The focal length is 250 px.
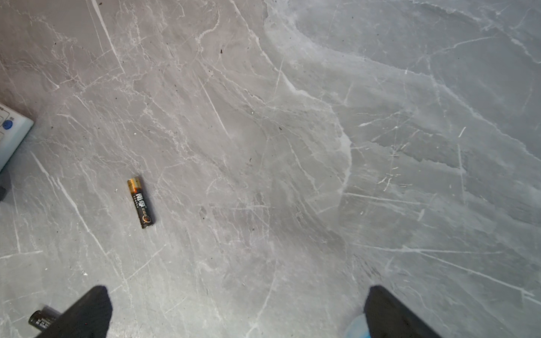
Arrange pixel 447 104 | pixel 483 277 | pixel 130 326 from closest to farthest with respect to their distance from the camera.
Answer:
pixel 130 326
pixel 483 277
pixel 447 104

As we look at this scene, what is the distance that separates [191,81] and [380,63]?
189 mm

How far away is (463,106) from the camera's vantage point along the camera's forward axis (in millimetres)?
256

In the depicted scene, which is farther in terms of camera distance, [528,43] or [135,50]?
[528,43]

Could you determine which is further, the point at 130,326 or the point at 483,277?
the point at 483,277

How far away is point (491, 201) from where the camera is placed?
0.241 metres

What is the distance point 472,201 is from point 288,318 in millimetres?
181

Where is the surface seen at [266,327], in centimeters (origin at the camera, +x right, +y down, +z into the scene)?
(-0.5, 11.7, 20.8)

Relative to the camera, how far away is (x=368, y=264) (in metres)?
0.223

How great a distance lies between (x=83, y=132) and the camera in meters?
0.227

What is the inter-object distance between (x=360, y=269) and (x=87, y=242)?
9.25 inches

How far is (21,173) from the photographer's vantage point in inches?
8.51

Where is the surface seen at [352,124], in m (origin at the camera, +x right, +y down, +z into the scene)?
(0.074, -0.040, 0.246)

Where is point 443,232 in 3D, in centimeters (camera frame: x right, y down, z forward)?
(14.1, 4.9, 23.2)

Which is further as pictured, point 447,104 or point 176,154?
point 447,104

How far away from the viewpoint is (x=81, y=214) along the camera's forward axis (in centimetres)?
21.3

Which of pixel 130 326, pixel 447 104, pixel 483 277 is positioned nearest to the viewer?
pixel 130 326

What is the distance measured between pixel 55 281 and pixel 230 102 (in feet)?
0.703

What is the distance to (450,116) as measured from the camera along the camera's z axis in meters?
0.253

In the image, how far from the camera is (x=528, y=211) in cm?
24.1

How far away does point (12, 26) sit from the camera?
0.243 m

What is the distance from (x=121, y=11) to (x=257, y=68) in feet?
0.545
